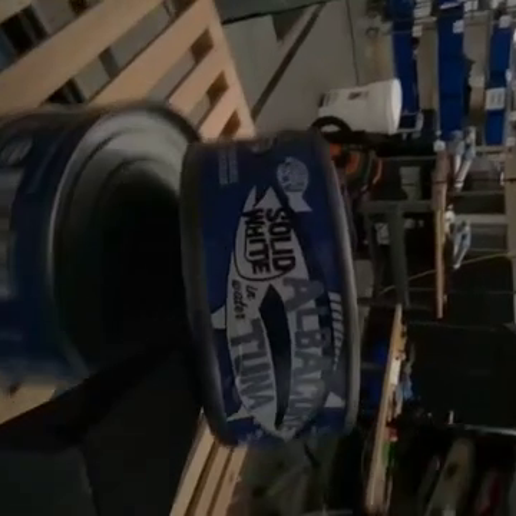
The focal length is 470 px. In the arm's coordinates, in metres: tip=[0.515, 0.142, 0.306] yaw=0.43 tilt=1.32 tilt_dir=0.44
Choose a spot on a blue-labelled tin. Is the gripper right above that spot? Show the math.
Blue-labelled tin: at (271, 287)
Going straight down, the gripper lands at: (156, 318)
Offset right in the picture ≈ -0.015 m, after correcting for the viewing angle (in raw pixels, the point is right of the landing spot)
Offset up in the picture ≈ 0.019 m
Picture right, in the arm's axes = (cos(yaw), sin(yaw)) = (cos(0.43), sin(0.43)) = (0.909, 0.417)
Picture up, in the arm's axes = (-sin(yaw), cos(yaw)) = (-0.417, 0.909)
Move = offset right * picture right + offset up * picture up = -0.015 * (0.909, 0.417) + 0.019 * (-0.417, 0.909) = (-0.022, 0.011) m
Goal = tip + move = (0.515, 0.142) + (-0.022, 0.011) = (0.493, 0.153) m
Distance to move = sqrt((-0.022)^2 + 0.011^2) = 0.025 m
Lined up (within 0.02 m)? 0.025 >= 0.02, so no
